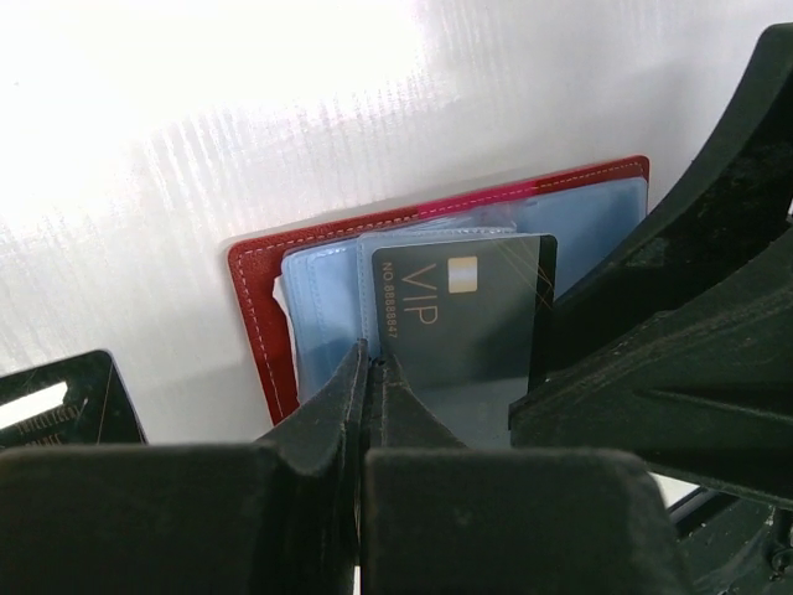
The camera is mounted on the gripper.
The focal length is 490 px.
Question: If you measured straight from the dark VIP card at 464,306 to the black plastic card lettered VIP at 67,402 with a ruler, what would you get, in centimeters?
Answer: 11.5 cm

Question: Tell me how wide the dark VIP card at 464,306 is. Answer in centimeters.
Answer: 5.4 cm

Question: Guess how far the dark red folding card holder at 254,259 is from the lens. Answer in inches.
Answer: 5.5 in

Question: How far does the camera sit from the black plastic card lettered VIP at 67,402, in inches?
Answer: 5.2 in

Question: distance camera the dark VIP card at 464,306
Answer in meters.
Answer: 0.150 m

